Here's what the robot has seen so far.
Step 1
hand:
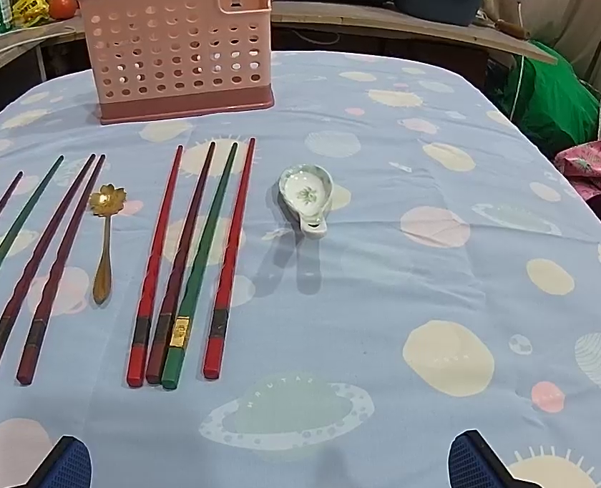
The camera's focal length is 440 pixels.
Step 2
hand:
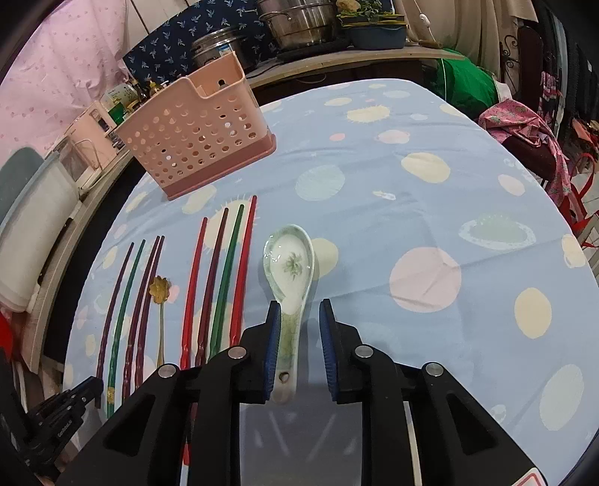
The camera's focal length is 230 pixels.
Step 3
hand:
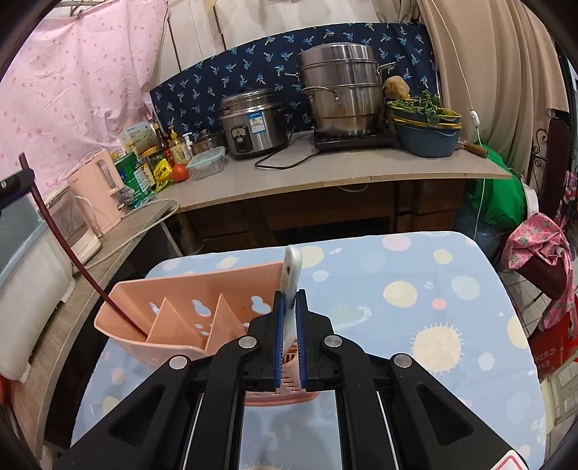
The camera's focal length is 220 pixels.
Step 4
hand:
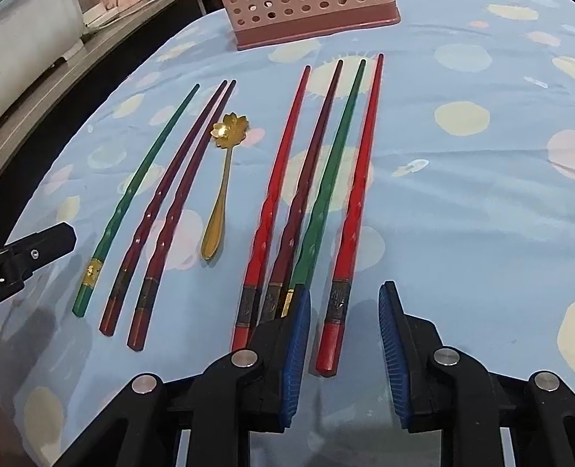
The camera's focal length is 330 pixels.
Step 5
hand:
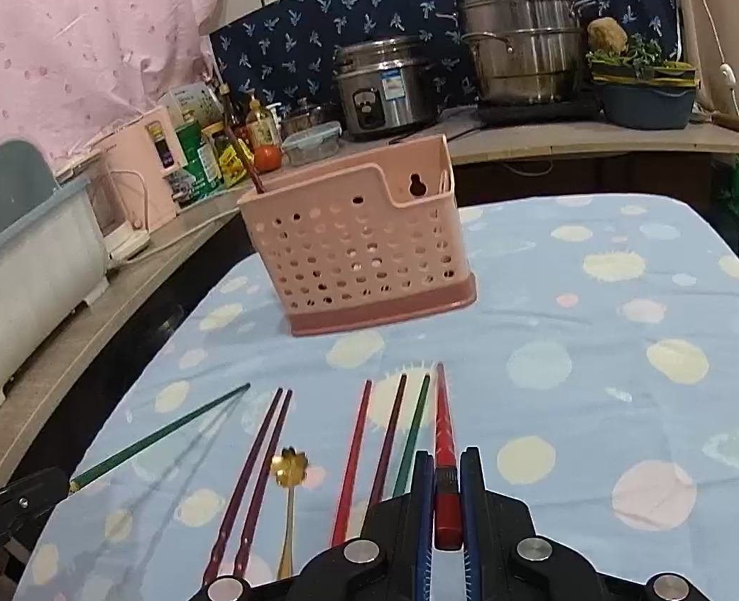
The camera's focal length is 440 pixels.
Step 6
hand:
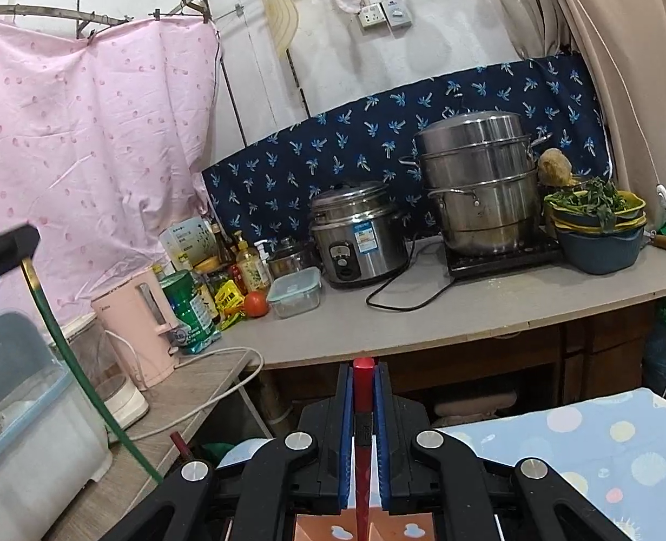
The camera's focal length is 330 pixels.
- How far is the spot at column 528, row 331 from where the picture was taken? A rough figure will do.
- 619mm
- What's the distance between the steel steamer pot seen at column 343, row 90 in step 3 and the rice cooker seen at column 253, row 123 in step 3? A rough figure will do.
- 339mm
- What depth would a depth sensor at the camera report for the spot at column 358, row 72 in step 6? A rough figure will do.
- 1061mm
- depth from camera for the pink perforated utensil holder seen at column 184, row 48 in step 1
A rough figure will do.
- 394mm
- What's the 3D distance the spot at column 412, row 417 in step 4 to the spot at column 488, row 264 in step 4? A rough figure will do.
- 88mm
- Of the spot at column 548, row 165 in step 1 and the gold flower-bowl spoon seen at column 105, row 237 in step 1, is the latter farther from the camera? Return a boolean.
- false
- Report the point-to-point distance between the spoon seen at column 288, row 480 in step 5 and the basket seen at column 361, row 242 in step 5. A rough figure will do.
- 200mm
